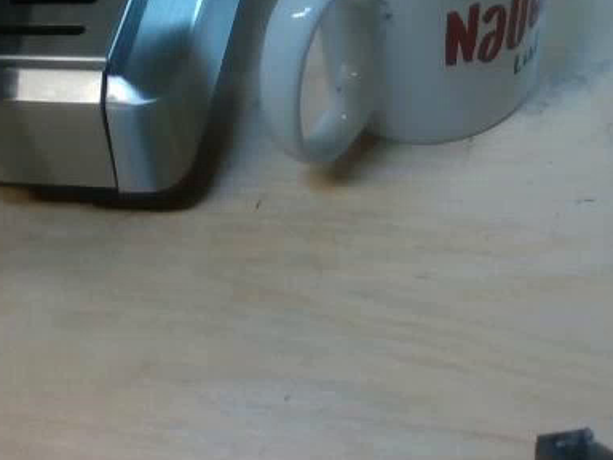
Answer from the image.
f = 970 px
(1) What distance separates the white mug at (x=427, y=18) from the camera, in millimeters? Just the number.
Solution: 321
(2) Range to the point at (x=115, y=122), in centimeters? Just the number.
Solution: 33.1
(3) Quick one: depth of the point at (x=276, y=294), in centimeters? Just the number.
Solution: 33.7
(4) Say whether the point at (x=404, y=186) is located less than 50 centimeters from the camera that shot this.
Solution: Yes.
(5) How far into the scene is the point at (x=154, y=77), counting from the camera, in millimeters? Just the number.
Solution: 333
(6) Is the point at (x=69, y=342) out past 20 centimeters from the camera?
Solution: Yes.
